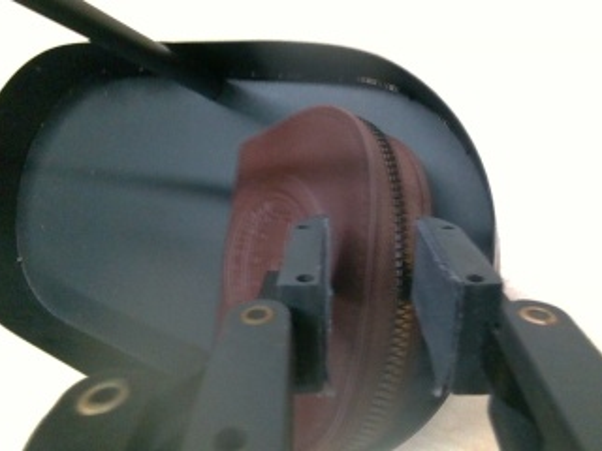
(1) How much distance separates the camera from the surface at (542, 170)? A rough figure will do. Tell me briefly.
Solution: The surface at (542, 170) lies at roughly 13 cm from the camera.
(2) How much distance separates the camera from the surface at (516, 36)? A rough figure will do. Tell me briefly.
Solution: The surface at (516, 36) lies at roughly 14 cm from the camera.
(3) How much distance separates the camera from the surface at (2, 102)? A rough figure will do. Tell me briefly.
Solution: The surface at (2, 102) lies at roughly 25 cm from the camera.
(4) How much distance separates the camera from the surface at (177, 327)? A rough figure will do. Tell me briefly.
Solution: The surface at (177, 327) lies at roughly 20 cm from the camera.
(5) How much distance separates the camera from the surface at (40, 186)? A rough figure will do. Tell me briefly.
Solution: The surface at (40, 186) lies at roughly 27 cm from the camera.
